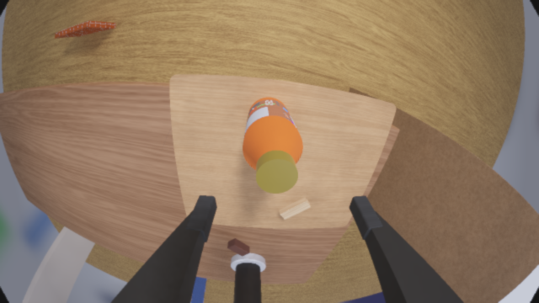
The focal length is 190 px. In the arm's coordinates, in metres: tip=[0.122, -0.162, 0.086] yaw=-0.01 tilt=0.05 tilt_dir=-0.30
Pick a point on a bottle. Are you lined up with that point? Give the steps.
Bottle: pixel (273, 145)
Spot straight below the gripper: (279, 167)
Offset right in the picture: about -0.003 m
Offset up in the picture: about 0.007 m
Picture right, in the arm's axes = (cos(yaw), sin(yaw)) = (cos(-0.01), sin(-0.01)) = (1.000, -0.010)
Picture up, in the arm's axes = (-sin(yaw), cos(yaw)) = (0.010, 1.000)
Move = offset right * picture right + offset up * picture up = -0.003 * (1.000, -0.010) + 0.007 * (0.010, 1.000) = (-0.003, 0.007) m
Goal = tip + move = (0.122, -0.162) + (-0.003, 0.007) = (0.119, -0.155) m
Length of the move = sqrt((-0.003)^2 + 0.007^2) = 0.008 m
Lined up (within 0.02 m)? 0.008 < 0.02, so yes
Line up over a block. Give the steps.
Block: pixel (295, 208)
Spot straight below the gripper: (279, 167)
Offset right in the picture: about 0.051 m
Offset up in the picture: about -0.172 m
Picture right, in the arm's axes = (cos(yaw), sin(yaw)) = (cos(-0.01), sin(-0.01)) = (1.000, -0.010)
Picture up, in the arm's axes = (-sin(yaw), cos(yaw)) = (0.010, 1.000)
Move = offset right * picture right + offset up * picture up = 0.051 * (1.000, -0.010) + (-0.172) * (0.010, 1.000) = (0.049, -0.173) m
Goal = tip + move = (0.122, -0.162) + (0.049, -0.173) = (0.171, -0.335) m
Length of the move = sqrt(0.049^2 + (-0.173)^2) = 0.180 m
Lined up before moving (within 0.02 m)? 0.180 >= 0.02, so no
